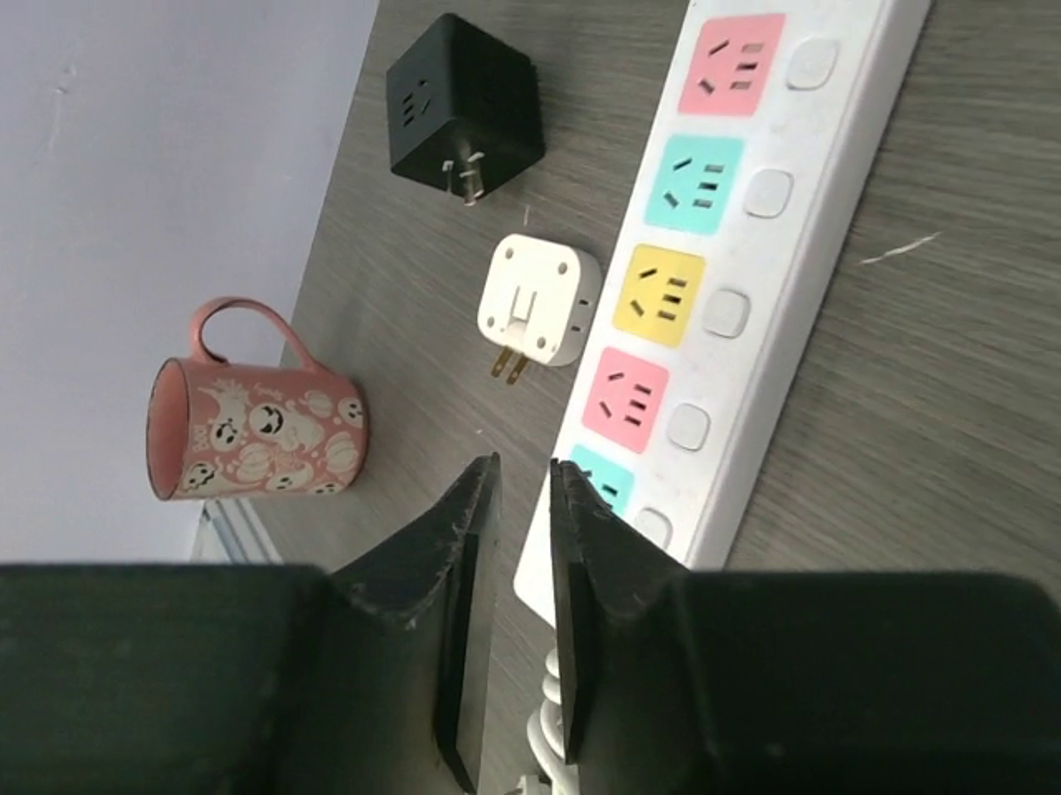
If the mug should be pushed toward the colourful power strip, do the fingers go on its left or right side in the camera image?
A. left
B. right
A
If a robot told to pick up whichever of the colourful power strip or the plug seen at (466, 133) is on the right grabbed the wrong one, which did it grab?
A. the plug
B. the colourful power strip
A
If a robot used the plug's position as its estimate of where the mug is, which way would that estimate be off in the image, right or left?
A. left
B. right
B
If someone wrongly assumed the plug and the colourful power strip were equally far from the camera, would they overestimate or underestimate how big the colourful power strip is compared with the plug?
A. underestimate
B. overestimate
B
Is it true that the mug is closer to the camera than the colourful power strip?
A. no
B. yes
A
